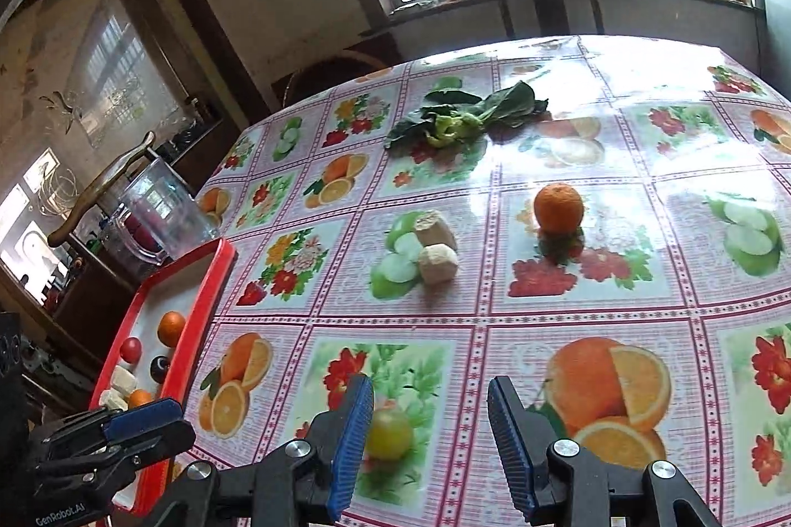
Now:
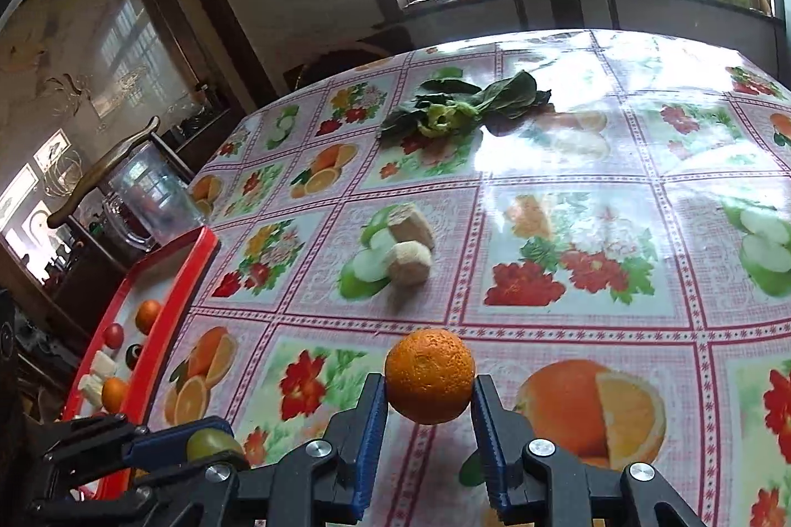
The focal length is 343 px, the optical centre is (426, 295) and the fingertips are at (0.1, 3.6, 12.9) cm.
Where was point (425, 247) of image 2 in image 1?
[451, 249]
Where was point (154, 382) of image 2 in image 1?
[184, 391]
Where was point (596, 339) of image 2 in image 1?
[607, 319]
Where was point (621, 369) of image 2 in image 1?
[630, 343]
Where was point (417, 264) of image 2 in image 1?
[449, 264]
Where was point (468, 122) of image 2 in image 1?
[472, 131]
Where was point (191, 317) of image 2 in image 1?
[216, 326]
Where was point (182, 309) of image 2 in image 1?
[207, 319]
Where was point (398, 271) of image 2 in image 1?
[429, 271]
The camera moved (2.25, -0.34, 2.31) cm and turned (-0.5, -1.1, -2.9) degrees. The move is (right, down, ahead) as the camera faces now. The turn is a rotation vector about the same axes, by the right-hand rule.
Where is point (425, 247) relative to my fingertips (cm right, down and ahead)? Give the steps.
In image 1: (451, 249)
Lens distortion: small
With the camera's turn undone = (451, 249) rotated by (0.5, 1.1, 2.9) degrees = (460, 247)
Shift in x = 460 - 425 = 35 px
Pixels from centre = 460 - 426 = 34 px
Depth = (focal length * move right - pixels from centre * move ahead) / shift = (343 * 2.25 - 34 * 2.31) / 35 = (771.75 - 78.54) / 35 = 693.21 / 35 = 19.8 cm
Right of the camera = (x - centre x) * depth / focal length = (425 - 426) * 19.8 / 343 = -0.1 cm
Down from the camera = (y - centre y) * depth / focal length = (247 - 295) * 19.8 / 343 = -2.8 cm
Offset = (right, down, depth) - fingertips = (-0.1, -2.8, 19.8) - (0.1, 3.6, 12.9) = (-0.2, -6.4, 6.9) cm
Between the fingers? no
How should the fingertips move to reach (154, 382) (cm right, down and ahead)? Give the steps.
In image 1: (184, 391)
Lens distortion: too large to triangulate
Depth ≈ 21.6 cm
Right of the camera ≈ -23.2 cm
Down from the camera ≈ 7.4 cm
Offset = (right, down, depth) - fingertips = (-23.2, 7.4, 21.6) - (0.1, 3.6, 12.9) = (-23.3, 3.8, 8.7) cm
Between the fingers? no
